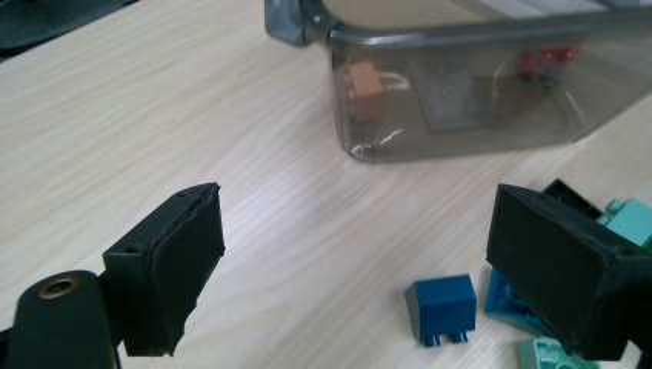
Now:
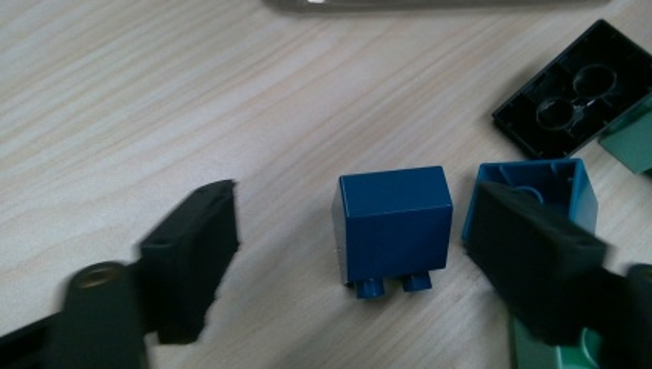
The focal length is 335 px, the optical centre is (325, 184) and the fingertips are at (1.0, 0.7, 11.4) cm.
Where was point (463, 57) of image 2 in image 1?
[479, 186]
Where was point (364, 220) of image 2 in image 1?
[429, 306]
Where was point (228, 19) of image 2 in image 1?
[328, 167]
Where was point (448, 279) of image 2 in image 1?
[477, 336]
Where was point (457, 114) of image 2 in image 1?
[477, 227]
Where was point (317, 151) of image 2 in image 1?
[392, 255]
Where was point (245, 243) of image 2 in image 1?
[355, 314]
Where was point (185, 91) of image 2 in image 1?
[308, 218]
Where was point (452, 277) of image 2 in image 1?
[480, 335]
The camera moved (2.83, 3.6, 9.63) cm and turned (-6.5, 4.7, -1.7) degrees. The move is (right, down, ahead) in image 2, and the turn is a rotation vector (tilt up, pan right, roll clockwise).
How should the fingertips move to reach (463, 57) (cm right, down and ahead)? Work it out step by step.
In image 1: (479, 186)
Lens distortion: small
With the camera's turn undone = (479, 186) rotated by (6.5, -4.7, 1.7) degrees = (448, 152)
Shift in y = 152 - 57 = 95 px
Pixels from centre = 152 - 184 = -32 px
Depth = (focal length * move down - pixels from centre * move ahead) / shift = (335 * 3.6 - (-32) * 9.63) / 95 = (1206 - (-308.16)) / 95 = 1514.16 / 95 = 15.9 cm
Right of the camera = (x - centre x) * depth / focal length = (463 - 325) * 15.9 / 335 = 6.5 cm
Down from the camera = (y - centre y) * depth / focal length = (57 - 184) * 15.9 / 335 = -6.0 cm
Offset = (right, down, depth) - fingertips = (6.5, -6.0, 15.9) - (1.0, 0.7, 11.4) = (5.5, -6.7, 4.5) cm
Between the fingers? no
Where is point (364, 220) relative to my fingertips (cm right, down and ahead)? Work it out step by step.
In image 1: (429, 306)
Lens distortion: small
With the camera's turn undone = (429, 306) rotated by (6.5, -4.7, 1.7) degrees = (394, 265)
Shift in y = 265 - 220 = 45 px
Pixels from centre = 265 - 184 = 81 px
Depth = (focal length * move down - pixels from centre * move ahead) / shift = (335 * 3.6 - 81 * 9.63) / 45 = (1206 - 780.03) / 45 = 425.97 / 45 = 9.5 cm
Right of the camera = (x - centre x) * depth / focal length = (364 - 325) * 9.5 / 335 = 1.1 cm
Down from the camera = (y - centre y) * depth / focal length = (220 - 184) * 9.5 / 335 = 1.0 cm
Offset = (right, down, depth) - fingertips = (1.1, 1.0, 9.5) - (1.0, 0.7, 11.4) = (0.1, 0.3, -1.9) cm
Between the fingers? yes
